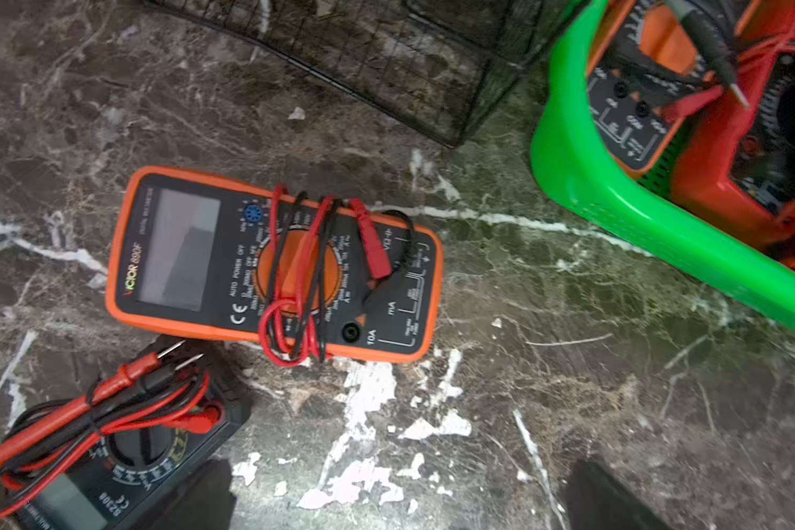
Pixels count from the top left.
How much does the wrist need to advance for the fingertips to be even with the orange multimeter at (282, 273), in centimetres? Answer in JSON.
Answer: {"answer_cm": 10.5}
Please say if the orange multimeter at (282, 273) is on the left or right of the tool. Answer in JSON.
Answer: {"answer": "left"}
